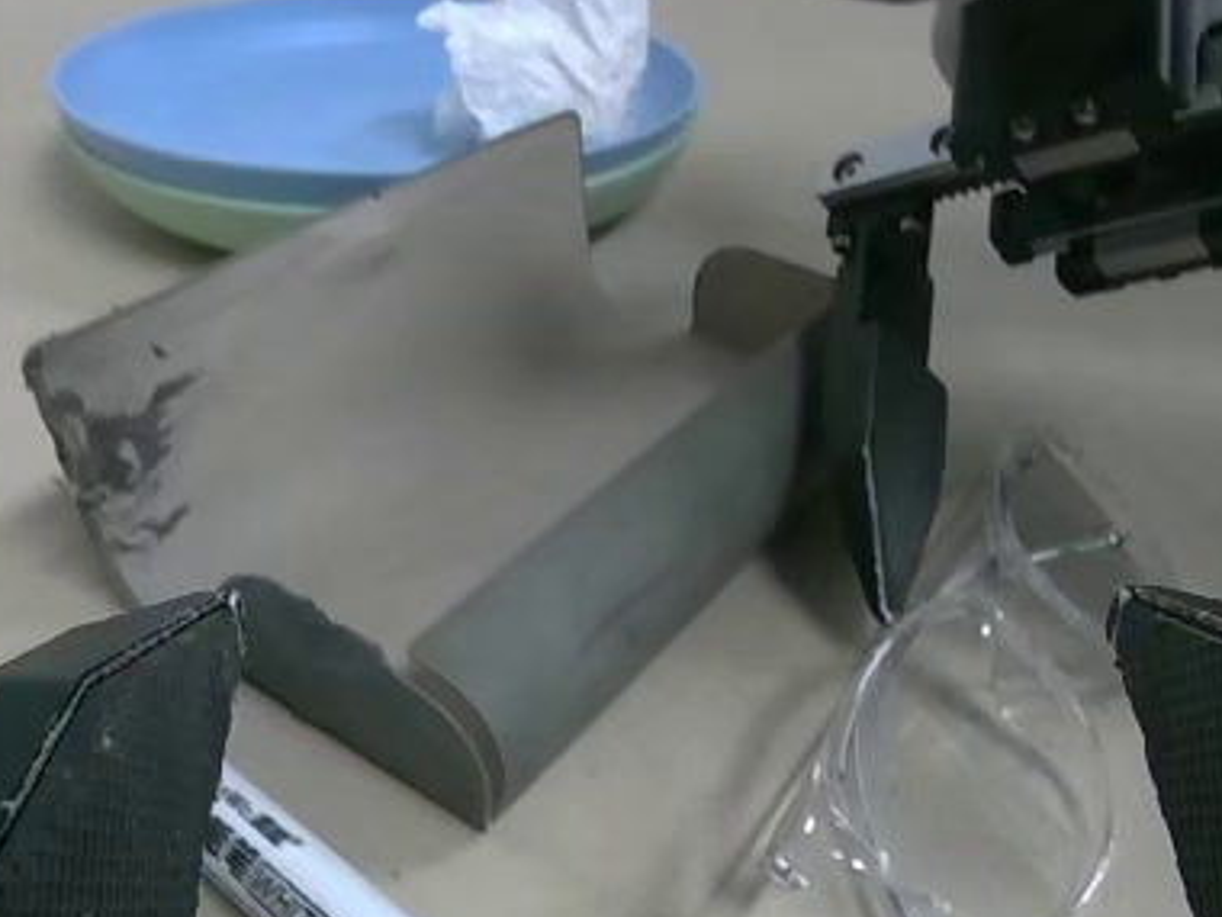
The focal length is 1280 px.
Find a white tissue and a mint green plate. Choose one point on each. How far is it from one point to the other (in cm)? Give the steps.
White tissue: pixel (557, 46), depth ≈ 33.7 cm
Mint green plate: pixel (223, 223), depth ≈ 31.1 cm
Offset across the image ≈ 9.7 cm
Depth offset = 33.7 - 31.1 = 2.6 cm
Total distance = √(offset across the image² + depth offset²) = √(9.7² + 2.6²) = 10.0 cm
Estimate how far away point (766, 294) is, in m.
0.27
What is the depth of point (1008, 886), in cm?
17.5
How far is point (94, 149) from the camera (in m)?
0.31
